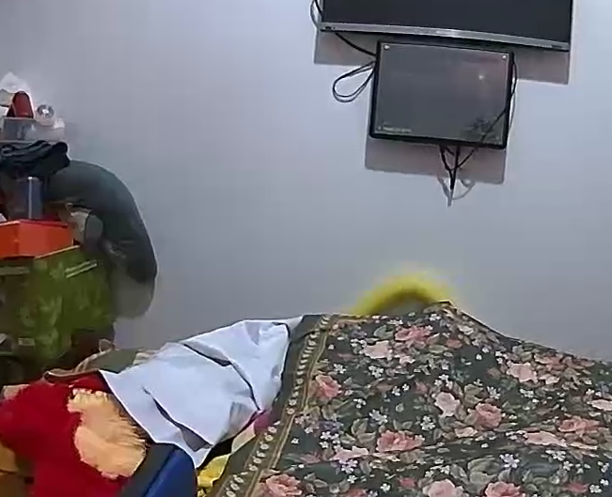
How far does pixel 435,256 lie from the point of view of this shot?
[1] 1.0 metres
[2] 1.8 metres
2
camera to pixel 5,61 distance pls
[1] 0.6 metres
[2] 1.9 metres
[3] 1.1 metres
2
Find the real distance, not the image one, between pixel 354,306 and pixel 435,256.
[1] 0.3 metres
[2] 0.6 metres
1
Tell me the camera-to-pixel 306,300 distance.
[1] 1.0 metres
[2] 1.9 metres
2
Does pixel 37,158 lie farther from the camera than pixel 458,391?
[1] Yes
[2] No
1
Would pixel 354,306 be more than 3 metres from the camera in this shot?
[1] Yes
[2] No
2
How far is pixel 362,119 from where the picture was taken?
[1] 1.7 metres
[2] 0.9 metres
1
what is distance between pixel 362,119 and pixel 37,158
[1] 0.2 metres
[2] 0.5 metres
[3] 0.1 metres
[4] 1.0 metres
4
